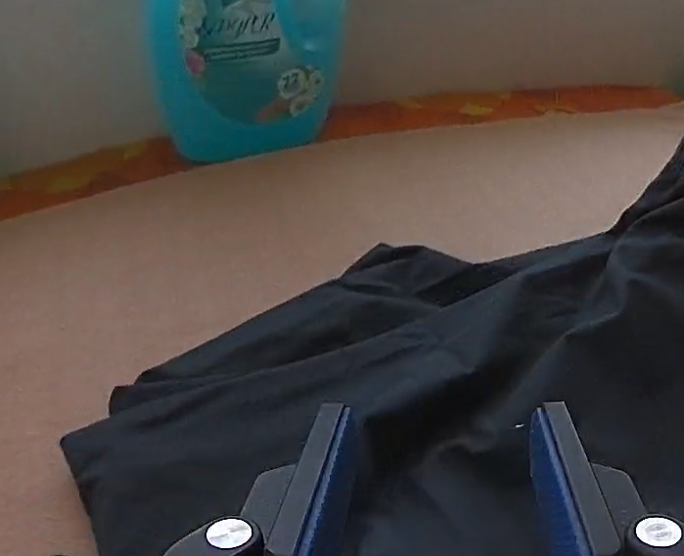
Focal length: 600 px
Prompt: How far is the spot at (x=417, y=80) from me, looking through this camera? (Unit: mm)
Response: 605

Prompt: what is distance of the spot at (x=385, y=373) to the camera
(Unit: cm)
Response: 28.3

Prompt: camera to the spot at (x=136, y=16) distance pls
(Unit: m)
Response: 0.445

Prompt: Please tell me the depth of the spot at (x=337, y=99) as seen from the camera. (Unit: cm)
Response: 58.0

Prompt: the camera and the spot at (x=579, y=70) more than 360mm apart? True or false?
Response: true

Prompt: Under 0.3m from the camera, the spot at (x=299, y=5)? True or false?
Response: false

